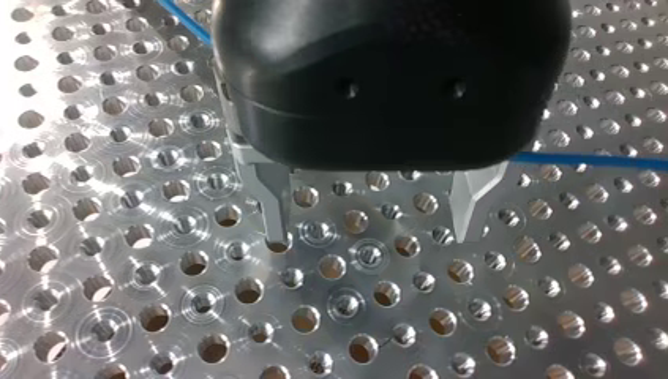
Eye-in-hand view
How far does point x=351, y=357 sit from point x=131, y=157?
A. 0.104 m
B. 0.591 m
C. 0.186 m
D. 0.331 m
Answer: A. 0.104 m
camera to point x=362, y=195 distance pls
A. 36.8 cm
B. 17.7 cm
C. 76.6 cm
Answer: B. 17.7 cm
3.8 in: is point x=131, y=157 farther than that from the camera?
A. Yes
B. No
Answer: A. Yes
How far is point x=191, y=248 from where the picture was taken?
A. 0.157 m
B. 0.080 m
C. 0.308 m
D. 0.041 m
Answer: A. 0.157 m
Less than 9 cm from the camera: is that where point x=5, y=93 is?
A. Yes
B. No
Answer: B. No
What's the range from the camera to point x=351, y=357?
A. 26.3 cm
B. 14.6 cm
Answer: B. 14.6 cm
